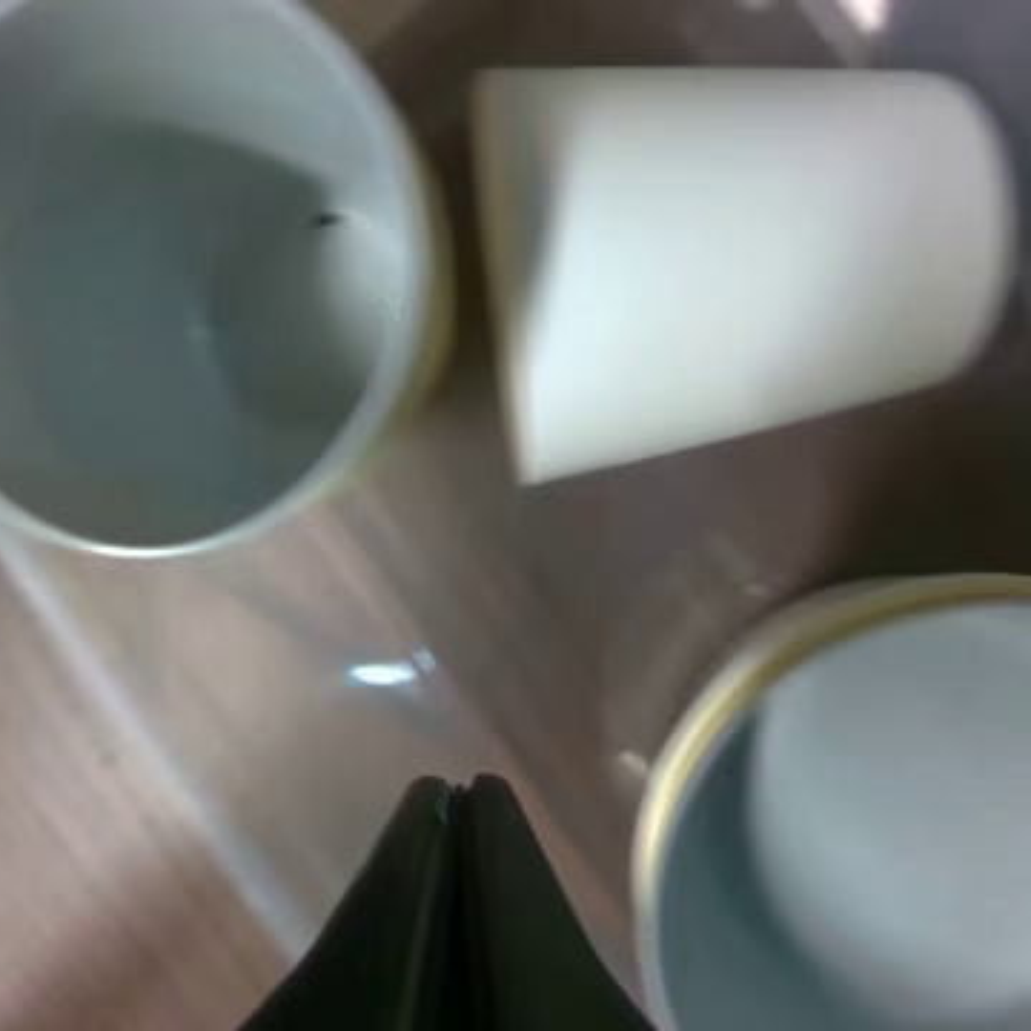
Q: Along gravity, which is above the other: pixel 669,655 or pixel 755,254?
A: Pixel 755,254
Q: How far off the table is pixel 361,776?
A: 0.0 in
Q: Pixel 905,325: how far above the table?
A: 2.5 in
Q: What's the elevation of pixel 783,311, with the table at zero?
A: 2.8 in
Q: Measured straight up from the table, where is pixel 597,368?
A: 3.0 in
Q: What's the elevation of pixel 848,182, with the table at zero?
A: 2.8 in
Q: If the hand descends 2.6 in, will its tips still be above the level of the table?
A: Yes
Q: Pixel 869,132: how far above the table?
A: 2.7 in
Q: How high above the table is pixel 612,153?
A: 3.0 in
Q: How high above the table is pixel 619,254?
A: 3.1 in
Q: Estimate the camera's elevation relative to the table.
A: 8.9 in
